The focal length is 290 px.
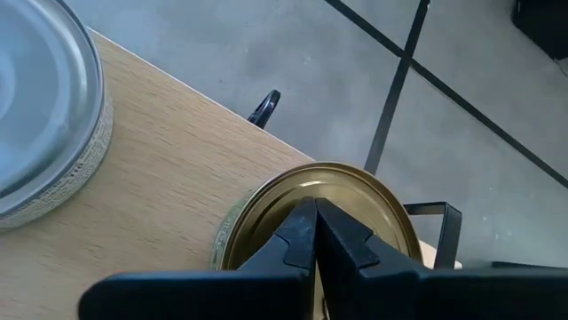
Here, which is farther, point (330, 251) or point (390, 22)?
point (390, 22)

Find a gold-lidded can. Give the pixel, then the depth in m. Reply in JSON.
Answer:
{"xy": [355, 190], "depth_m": 0.129}

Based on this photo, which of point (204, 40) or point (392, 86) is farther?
point (392, 86)

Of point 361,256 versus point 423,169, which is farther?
point 423,169

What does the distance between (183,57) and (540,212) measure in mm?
1982

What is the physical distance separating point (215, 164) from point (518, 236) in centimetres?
180.8

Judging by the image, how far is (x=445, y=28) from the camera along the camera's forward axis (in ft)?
5.289

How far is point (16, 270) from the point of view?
0.659ft

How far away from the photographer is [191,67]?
37.30 inches

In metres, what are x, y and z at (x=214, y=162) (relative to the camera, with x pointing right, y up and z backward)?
(-0.070, -0.001, -0.267)

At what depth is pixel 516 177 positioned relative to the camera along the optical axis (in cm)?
157.4

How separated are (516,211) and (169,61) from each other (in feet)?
5.917

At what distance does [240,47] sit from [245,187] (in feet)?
2.896

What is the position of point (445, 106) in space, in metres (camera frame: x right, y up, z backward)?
(0.774, 0.276, -1.438)

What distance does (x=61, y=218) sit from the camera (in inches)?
8.48

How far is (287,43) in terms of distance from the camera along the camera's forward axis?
1.115 meters

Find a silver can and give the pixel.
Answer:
(44,107)

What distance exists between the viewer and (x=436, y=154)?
4.425 ft

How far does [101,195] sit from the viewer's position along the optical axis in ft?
0.748
